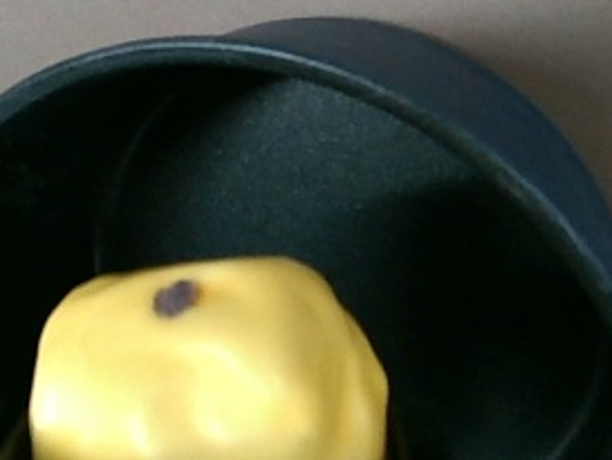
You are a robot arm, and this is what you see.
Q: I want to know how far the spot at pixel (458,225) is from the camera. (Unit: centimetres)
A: 23.2
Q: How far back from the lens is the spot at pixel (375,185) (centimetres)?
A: 23.5
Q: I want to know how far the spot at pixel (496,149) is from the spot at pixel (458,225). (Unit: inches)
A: 3.4
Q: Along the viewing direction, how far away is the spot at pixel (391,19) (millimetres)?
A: 224
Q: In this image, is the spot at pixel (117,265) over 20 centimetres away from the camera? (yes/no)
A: yes
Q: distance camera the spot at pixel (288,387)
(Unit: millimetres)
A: 129
